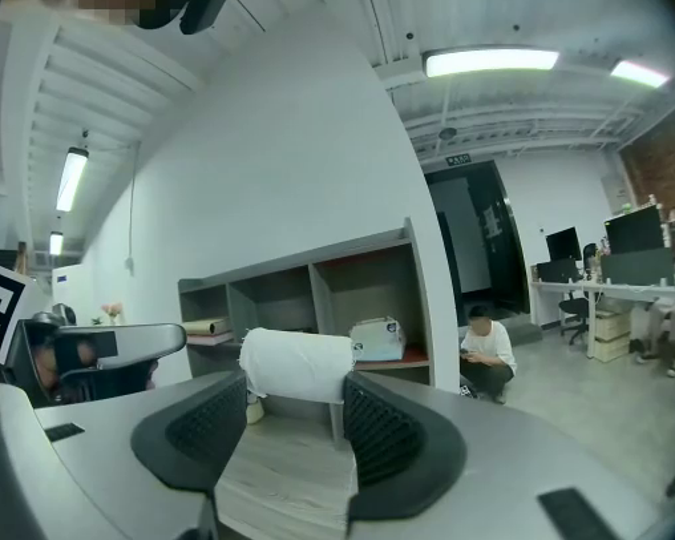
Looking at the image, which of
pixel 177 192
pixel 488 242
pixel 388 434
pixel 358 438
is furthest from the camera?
pixel 488 242

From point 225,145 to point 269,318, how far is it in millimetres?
825

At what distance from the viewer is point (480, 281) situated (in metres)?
3.048

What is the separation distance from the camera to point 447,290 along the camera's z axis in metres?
0.521

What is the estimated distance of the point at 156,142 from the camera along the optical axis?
3.310 feet

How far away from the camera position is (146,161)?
103.1 centimetres

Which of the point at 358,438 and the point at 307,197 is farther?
the point at 307,197

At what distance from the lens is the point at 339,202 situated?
1.997ft

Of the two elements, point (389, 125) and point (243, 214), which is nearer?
point (389, 125)

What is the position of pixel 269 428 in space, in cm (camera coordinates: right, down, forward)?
(-21.9, 56.0, 55.8)

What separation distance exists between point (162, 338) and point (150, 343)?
11 mm

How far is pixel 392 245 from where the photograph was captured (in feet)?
1.466

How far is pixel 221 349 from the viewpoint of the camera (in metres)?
0.727

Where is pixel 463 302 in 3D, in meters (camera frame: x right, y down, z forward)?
(2.090, 0.523, 3.106)

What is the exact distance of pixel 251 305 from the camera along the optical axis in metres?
0.664

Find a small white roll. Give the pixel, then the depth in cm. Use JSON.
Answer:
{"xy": [296, 366], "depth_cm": 10.4}

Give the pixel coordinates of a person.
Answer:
(485, 354)

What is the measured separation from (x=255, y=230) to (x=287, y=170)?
25.0 centimetres

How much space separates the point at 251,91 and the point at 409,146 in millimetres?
834
